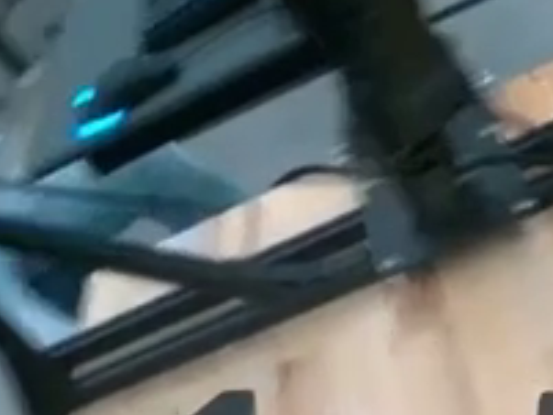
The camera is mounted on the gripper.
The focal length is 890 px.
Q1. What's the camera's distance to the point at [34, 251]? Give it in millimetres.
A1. Roughly 651 mm from the viewpoint.

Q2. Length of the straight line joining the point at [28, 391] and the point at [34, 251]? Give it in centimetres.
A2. That's roughly 14.5 cm.

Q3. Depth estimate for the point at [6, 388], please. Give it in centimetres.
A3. Depth: 69.8 cm.

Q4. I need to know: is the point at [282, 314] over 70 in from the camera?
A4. no

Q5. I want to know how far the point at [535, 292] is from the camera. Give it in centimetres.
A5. Its depth is about 59.7 cm.

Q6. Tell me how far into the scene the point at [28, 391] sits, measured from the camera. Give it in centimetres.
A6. 72.9 cm or so.

